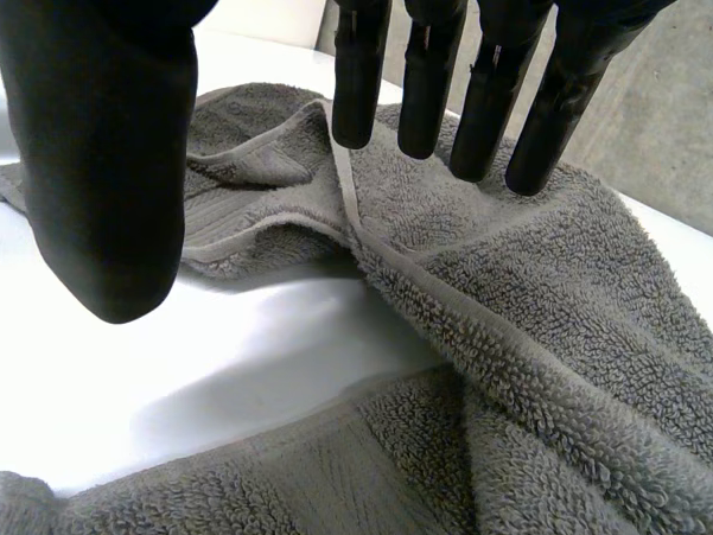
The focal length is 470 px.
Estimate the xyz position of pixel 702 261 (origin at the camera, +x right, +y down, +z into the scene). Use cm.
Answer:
(37.8, -0.7, 50.8)

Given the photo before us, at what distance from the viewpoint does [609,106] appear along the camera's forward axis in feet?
2.066

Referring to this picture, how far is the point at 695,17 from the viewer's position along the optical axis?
1.804 feet

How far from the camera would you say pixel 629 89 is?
0.610 metres

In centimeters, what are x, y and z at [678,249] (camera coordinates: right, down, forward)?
(35.9, -2.0, 51.9)

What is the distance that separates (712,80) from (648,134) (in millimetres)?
85

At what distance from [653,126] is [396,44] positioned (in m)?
0.441

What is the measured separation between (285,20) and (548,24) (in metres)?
0.460

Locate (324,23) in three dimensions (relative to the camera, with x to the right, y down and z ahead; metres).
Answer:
(-0.063, -0.483, 0.910)

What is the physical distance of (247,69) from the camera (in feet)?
2.009

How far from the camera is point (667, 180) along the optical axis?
604mm

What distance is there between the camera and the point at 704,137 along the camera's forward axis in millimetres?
569

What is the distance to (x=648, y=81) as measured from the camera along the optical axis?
0.594 meters

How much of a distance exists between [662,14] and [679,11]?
17mm

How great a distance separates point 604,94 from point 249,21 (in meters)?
0.580

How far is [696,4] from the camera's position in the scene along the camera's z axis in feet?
1.796

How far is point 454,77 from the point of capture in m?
0.763
